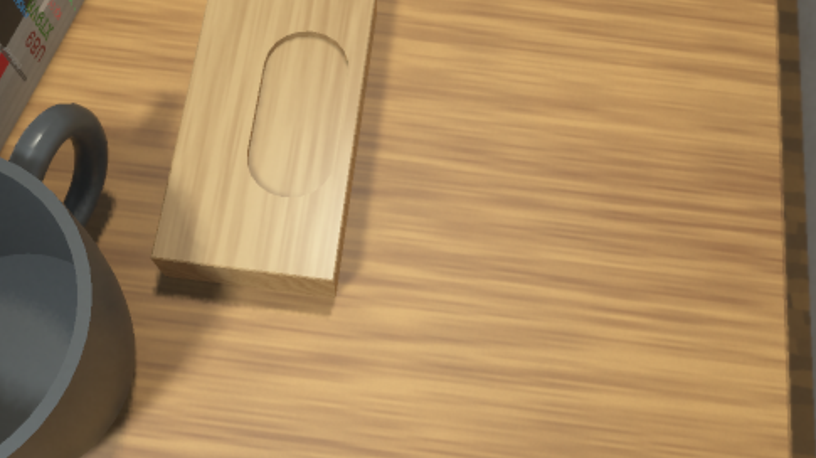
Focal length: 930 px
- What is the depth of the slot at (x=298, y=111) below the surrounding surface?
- 0.003 metres
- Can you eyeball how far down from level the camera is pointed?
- 73 deg
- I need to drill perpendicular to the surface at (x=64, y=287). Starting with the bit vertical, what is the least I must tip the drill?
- 0 deg
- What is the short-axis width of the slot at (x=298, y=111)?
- 0.028 metres
